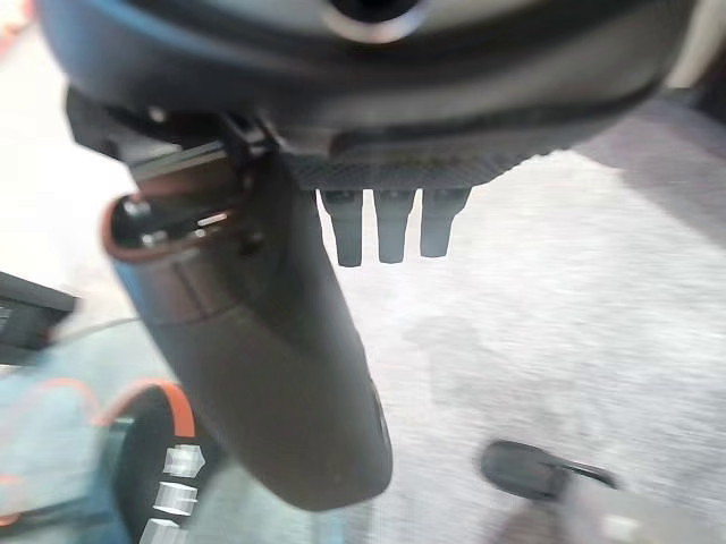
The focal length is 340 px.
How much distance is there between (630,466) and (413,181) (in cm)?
59.7

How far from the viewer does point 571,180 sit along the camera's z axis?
62.8 centimetres

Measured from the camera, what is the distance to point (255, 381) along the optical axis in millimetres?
66

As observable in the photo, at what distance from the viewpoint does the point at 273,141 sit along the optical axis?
2.11 inches

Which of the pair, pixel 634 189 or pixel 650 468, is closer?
pixel 650 468

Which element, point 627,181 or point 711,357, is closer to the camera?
point 711,357

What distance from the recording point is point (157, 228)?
54mm

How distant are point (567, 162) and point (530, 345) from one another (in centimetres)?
35.8

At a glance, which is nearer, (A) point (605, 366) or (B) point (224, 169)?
(B) point (224, 169)

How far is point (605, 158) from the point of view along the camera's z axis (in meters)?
0.623

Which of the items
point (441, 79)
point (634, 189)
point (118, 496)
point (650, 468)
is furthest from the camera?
point (634, 189)

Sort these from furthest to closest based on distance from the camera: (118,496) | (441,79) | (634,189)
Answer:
1. (634,189)
2. (118,496)
3. (441,79)

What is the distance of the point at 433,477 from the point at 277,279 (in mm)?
580

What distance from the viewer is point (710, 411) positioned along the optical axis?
45.3cm

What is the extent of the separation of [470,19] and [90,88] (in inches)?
2.01

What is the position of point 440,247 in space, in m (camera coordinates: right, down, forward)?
(0.032, -0.014, 0.138)

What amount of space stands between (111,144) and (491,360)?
0.588 metres

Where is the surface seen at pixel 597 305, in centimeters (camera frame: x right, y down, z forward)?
(37.2, 3.5, 54.1)

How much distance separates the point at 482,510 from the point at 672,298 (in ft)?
1.391

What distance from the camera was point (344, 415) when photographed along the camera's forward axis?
0.258ft

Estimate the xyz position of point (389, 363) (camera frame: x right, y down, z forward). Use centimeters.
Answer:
(5.0, 14.5, 61.7)

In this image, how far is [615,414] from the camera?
488 mm

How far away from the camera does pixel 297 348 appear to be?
6.5cm
